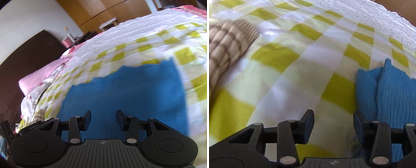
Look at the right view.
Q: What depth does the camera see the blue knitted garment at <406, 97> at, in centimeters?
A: 21.2 cm.
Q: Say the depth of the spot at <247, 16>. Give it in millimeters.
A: 286 mm.
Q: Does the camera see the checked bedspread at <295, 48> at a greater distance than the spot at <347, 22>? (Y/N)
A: N.
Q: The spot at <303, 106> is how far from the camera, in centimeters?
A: 17.9 cm.
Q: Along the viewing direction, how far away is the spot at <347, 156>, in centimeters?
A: 15.7 cm.
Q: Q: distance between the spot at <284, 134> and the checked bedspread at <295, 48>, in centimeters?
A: 17.6 cm.
